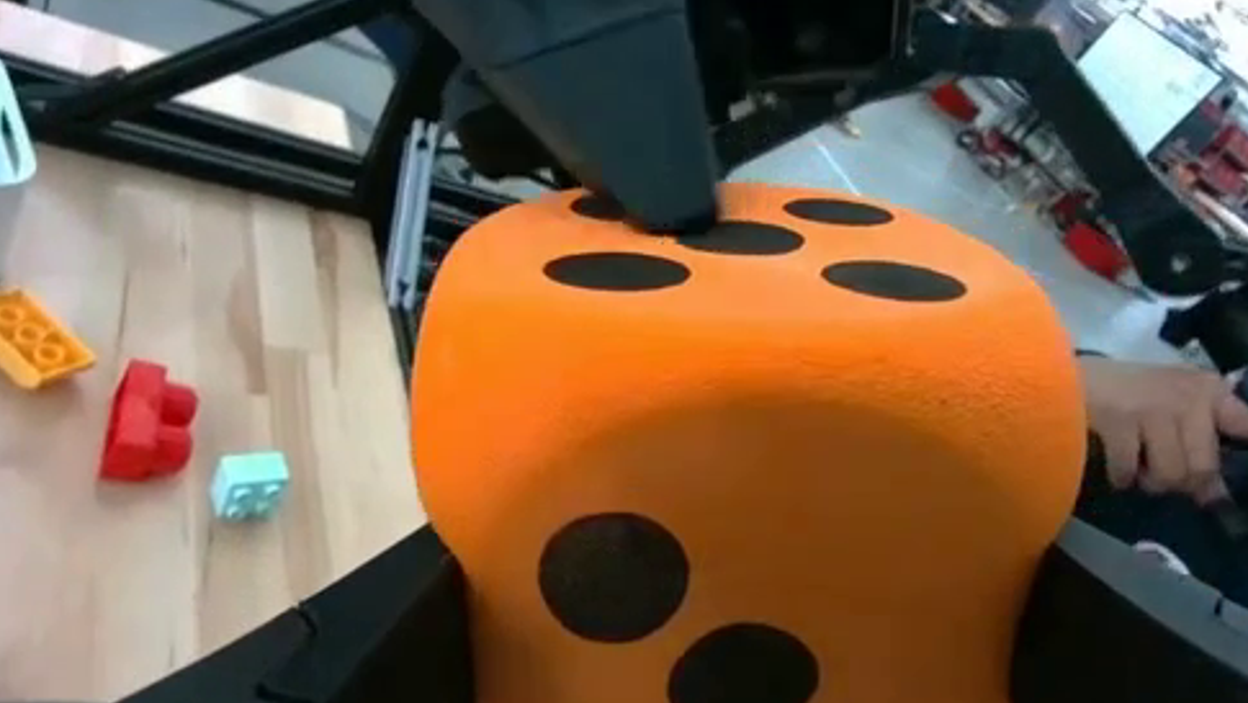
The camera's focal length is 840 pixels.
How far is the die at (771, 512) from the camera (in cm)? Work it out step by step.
True size ≈ 6.6 cm
Edges: (425, 512), (1069, 512)
Apparent size = 1069 - 425 = 644 px
Distance = focal length × true size / apparent size = 840 × 6.6 / 644 = 8.6 cm
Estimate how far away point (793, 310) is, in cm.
8.1
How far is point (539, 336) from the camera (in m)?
0.081
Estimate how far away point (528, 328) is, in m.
0.082
